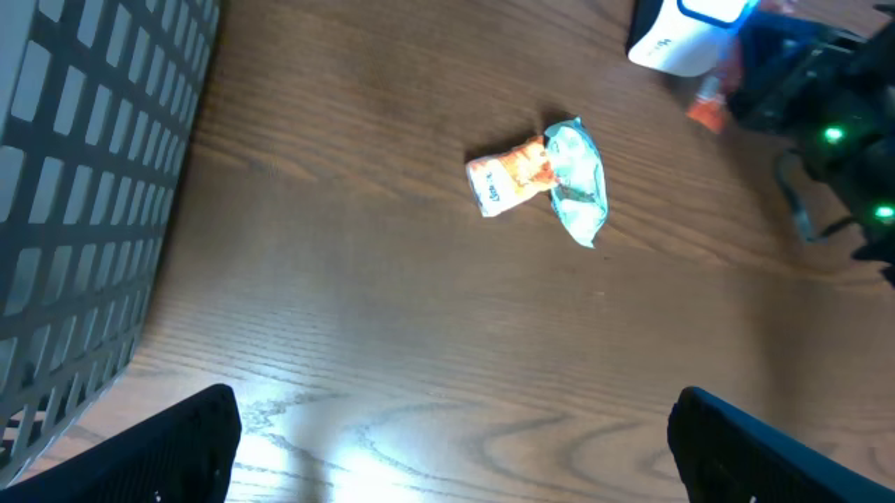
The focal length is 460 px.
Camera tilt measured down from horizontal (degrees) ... 78
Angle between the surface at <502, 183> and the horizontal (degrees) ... 11
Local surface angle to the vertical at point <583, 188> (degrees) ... 54
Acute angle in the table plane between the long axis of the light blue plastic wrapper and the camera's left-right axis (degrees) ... 74
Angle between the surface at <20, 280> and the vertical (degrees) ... 5
